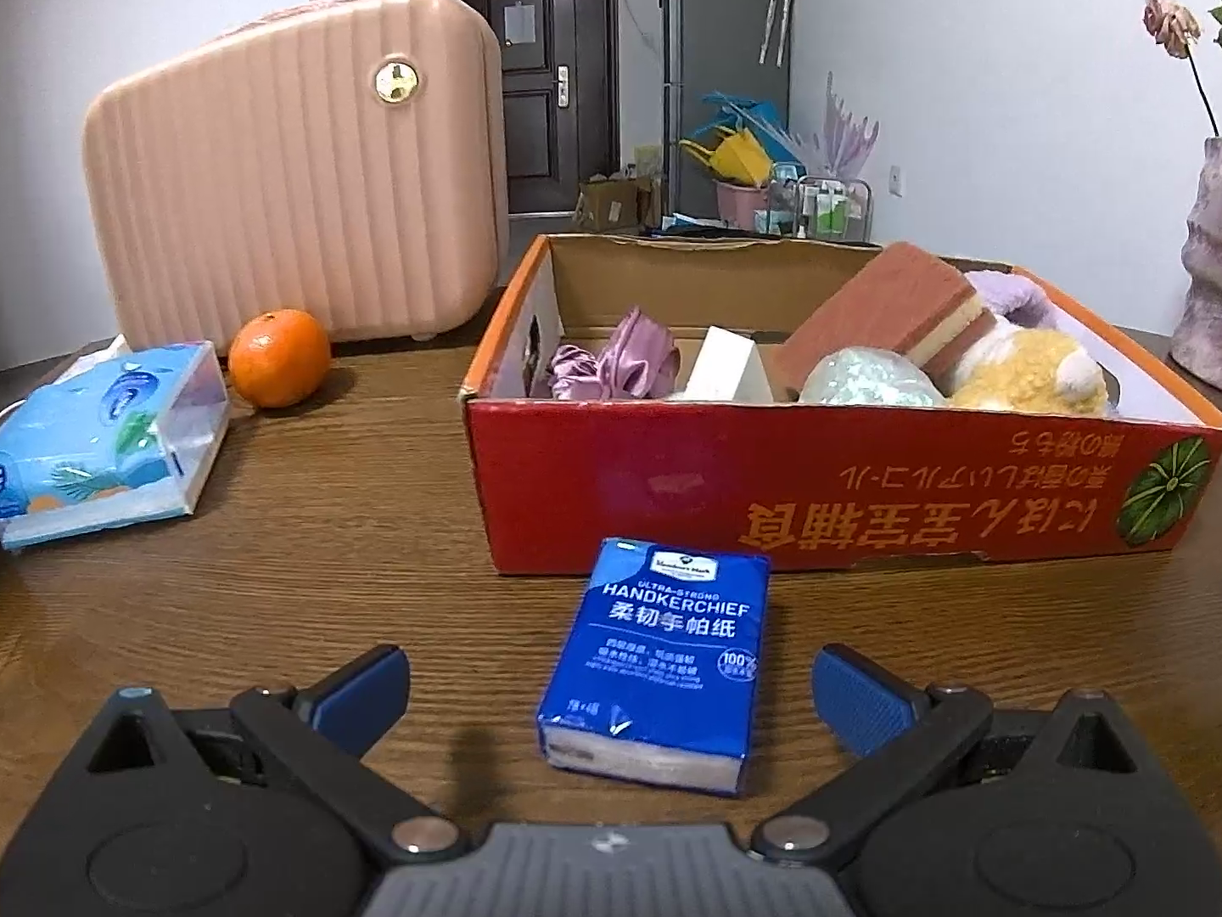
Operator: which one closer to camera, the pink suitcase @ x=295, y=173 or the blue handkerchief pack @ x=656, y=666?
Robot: blue handkerchief pack
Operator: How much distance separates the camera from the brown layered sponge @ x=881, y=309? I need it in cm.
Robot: 27
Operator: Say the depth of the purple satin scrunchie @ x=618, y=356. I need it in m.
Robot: 0.25
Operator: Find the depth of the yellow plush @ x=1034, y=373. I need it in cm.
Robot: 21
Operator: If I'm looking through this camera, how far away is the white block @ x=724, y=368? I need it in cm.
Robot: 21
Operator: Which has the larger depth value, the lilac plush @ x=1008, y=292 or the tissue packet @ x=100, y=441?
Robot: lilac plush
